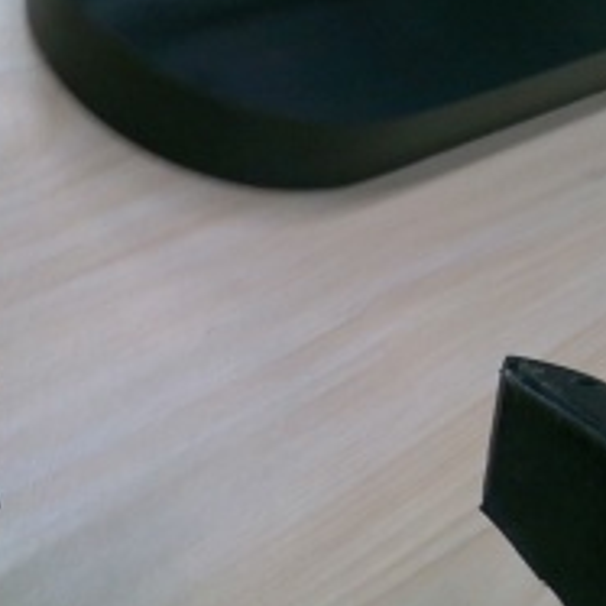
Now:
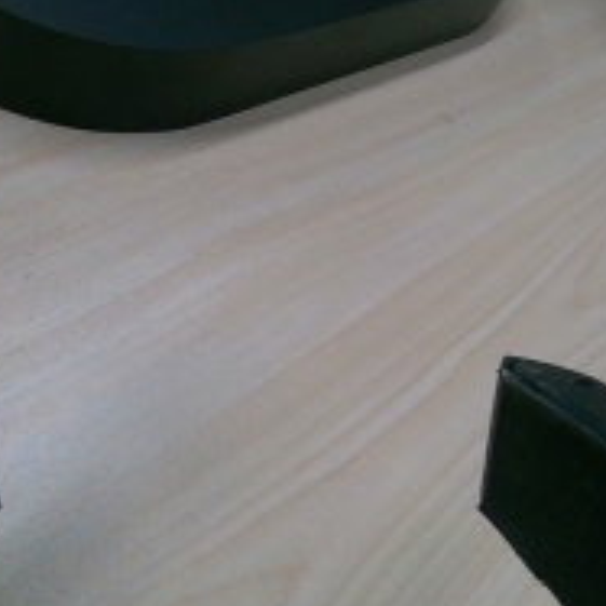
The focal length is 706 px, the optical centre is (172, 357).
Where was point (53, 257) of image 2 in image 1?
[230, 313]
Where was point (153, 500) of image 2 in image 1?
[325, 547]
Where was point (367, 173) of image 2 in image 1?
[518, 231]
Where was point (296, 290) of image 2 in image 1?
[452, 348]
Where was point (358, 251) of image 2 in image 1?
[510, 310]
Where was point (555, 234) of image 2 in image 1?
out of view
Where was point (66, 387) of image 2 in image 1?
[245, 436]
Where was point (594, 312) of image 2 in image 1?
out of view
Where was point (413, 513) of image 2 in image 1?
hidden
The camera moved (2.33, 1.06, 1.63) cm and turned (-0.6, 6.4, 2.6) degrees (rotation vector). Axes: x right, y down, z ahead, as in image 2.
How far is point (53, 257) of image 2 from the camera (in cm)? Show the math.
Same point in image 1: (230, 313)
Lens distortion: small
Without the rotation = (230, 313) rotated by (0.6, -6.4, -2.6) degrees = (149, 305)
Shift in x = 149 - 53 = 96 px
Pixels from centre = 149 - 172 = -23 px
Depth = (focal length * move right - pixels from centre * move ahead) / shift = (706 * 2.33 - (-23) * 1.63) / 96 = (1644.98 - (-37.49)) / 96 = 1682.47 / 96 = 17.5 cm
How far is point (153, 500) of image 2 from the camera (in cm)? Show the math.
Same point in image 1: (325, 547)
Lens distortion: small
Without the rotation = (325, 547) rotated by (0.6, -6.4, -2.6) degrees = (252, 530)
Shift in x = 252 - 153 = 99 px
Pixels from centre = 252 - 172 = 80 px
Depth = (focal length * move right - pixels from centre * move ahead) / shift = (706 * 2.33 - 80 * 1.63) / 99 = (1644.98 - 130.4) / 99 = 1514.58 / 99 = 15.3 cm
